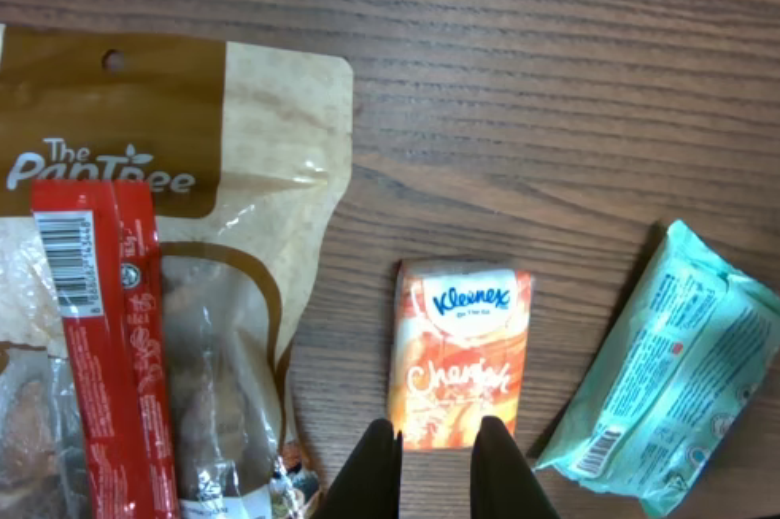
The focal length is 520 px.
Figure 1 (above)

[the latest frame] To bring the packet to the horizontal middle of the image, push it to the left.
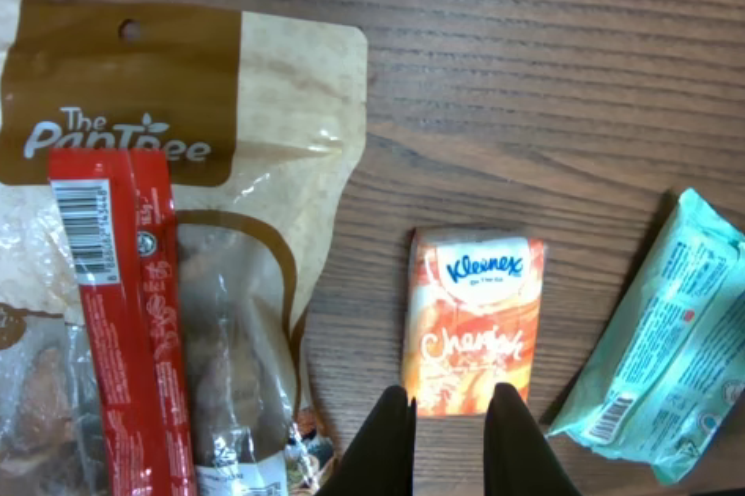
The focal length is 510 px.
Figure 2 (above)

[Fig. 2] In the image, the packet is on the right.
